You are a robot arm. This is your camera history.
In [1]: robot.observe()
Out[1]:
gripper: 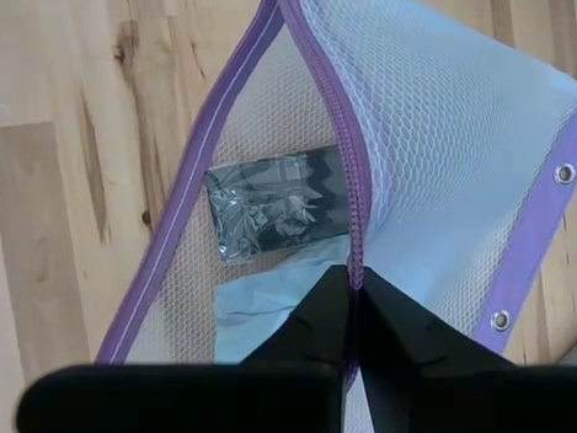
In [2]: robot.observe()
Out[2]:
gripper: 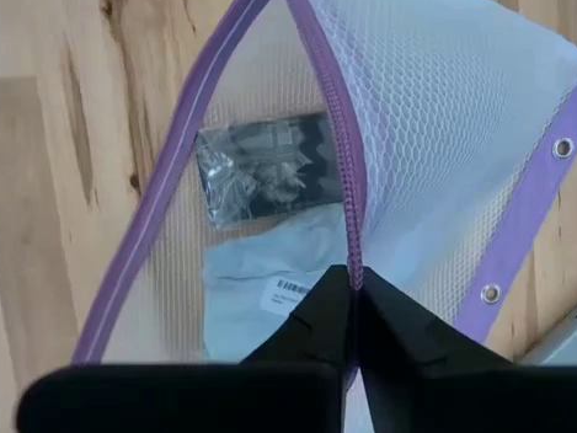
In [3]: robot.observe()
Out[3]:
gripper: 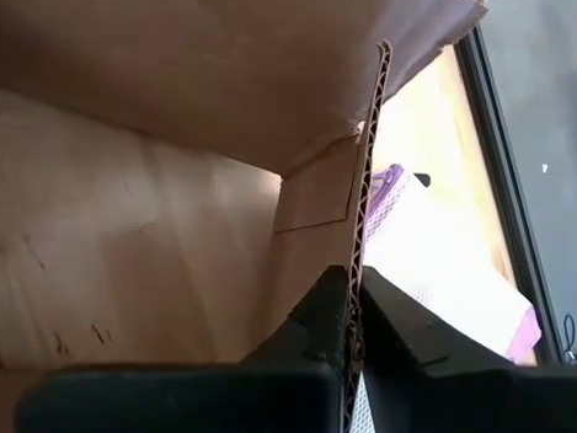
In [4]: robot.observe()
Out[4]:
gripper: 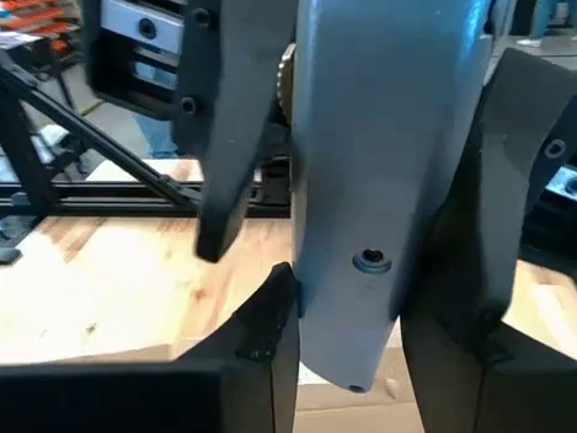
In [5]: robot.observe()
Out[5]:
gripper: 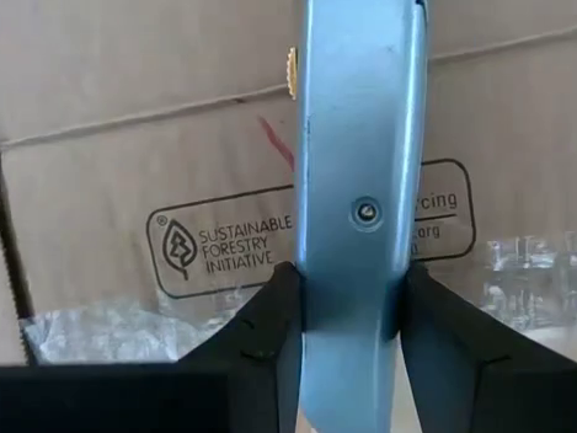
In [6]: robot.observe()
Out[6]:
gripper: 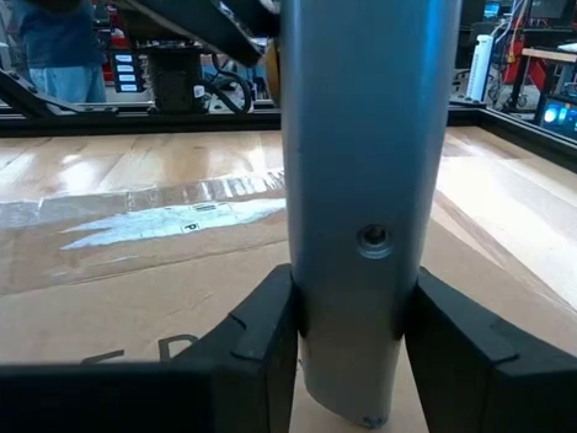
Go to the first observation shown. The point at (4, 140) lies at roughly 26.4 cm from the camera.
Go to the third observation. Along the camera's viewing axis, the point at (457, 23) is 13.3 cm out.
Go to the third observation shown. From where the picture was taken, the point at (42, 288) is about 25.9 cm away.
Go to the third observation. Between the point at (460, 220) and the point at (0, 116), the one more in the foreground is the point at (0, 116).
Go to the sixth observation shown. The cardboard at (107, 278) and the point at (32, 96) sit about 33.5 cm from each other.
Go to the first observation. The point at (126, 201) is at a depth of 26.4 cm.
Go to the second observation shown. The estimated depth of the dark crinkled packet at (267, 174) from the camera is 24.5 cm.
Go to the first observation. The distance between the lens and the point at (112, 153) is 26.3 cm.
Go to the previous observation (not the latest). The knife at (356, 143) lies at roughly 8.6 cm from the camera.
